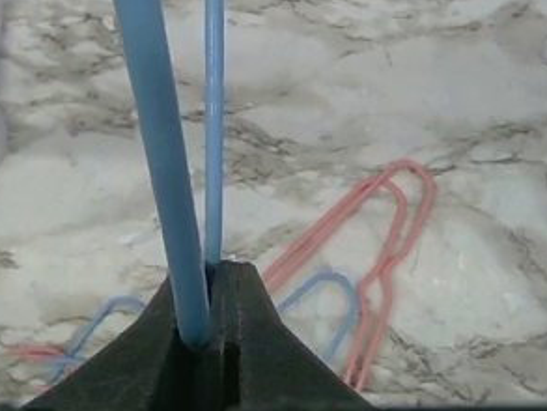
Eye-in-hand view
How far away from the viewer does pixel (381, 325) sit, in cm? Depth: 48 cm.
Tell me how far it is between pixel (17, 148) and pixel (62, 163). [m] They're about 0.04 m apart.
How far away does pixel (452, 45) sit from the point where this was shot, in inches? Maybe 20 in.
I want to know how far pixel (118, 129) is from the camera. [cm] It's 52 cm away.
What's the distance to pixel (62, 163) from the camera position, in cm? The camera is 52 cm from pixel (62, 163).
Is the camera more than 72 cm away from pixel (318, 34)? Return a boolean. False
